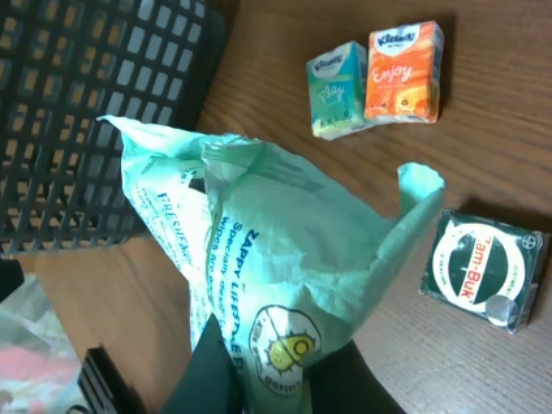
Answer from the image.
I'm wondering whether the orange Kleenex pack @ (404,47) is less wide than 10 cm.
Yep.
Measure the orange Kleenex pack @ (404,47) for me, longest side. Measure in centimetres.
Around 7.7 cm long.
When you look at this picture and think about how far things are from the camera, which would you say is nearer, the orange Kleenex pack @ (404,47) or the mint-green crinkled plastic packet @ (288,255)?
The nearer one is the mint-green crinkled plastic packet.
